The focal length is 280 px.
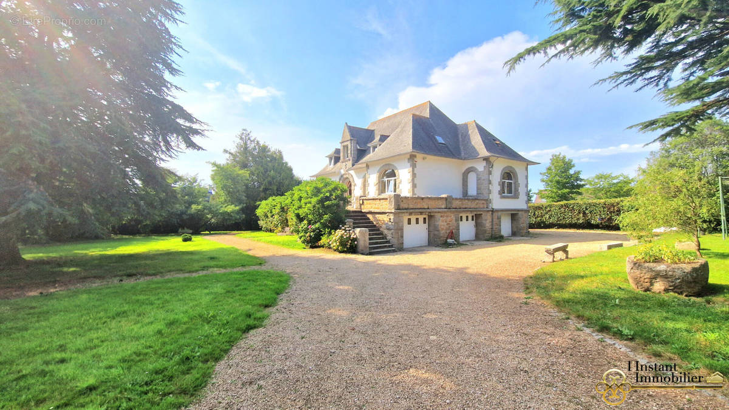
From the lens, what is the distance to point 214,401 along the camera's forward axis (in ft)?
8.05

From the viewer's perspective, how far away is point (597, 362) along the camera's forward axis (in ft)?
10.1

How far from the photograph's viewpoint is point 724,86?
196 inches

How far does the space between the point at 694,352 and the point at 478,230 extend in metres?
13.4

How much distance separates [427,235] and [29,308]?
12556 mm

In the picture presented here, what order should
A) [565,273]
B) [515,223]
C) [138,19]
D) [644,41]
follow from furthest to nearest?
[515,223] > [138,19] > [565,273] > [644,41]

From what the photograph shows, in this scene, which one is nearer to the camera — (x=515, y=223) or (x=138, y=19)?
(x=138, y=19)

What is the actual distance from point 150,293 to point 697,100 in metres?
11.6

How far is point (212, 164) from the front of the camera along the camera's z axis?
1003 inches

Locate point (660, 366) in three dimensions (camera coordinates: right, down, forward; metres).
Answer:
(3.16, 1.72, 2.93)

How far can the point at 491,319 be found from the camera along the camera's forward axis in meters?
4.41

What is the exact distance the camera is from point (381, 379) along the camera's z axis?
279 centimetres

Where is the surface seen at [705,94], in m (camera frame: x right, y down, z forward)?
(6.54, -2.12, 5.29)

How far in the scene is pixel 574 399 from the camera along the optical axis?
247 cm

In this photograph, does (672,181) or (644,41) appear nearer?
(644,41)

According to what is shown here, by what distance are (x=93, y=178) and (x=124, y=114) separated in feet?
9.77

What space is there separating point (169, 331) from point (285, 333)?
1505mm

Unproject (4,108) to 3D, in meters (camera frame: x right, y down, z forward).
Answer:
(-7.67, -2.06, 5.86)

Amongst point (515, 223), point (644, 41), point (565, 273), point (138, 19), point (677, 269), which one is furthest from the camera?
point (515, 223)

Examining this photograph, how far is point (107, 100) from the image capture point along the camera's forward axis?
852cm

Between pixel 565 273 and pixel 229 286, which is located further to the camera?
pixel 565 273

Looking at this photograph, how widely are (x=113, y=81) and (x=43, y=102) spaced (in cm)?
315

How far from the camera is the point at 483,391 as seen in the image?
102 inches
